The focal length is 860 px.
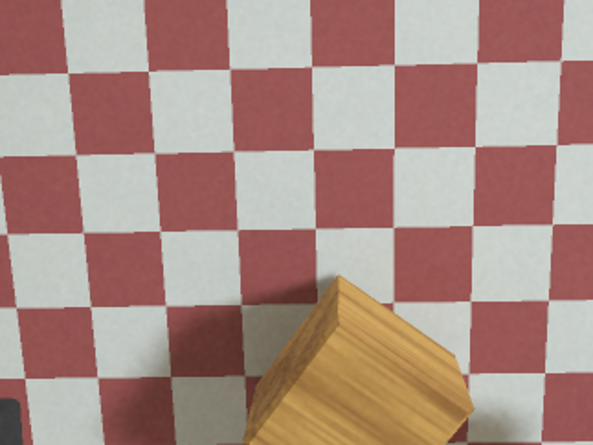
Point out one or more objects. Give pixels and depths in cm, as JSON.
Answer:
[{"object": "cube", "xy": [357, 403], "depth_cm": 12.1}]

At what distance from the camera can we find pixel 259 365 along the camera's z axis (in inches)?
5.77

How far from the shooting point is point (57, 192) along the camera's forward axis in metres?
0.142

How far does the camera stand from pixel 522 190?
0.454ft

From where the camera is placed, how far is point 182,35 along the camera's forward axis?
0.136m

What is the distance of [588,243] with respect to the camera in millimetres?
140

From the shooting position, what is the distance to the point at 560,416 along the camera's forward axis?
0.146 meters

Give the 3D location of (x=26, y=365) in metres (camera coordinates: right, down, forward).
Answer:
(-0.047, 0.025, 0.149)

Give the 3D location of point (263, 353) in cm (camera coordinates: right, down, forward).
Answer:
(-0.6, 2.2, 14.6)

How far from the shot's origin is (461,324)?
0.470 feet

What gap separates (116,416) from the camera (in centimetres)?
15.0
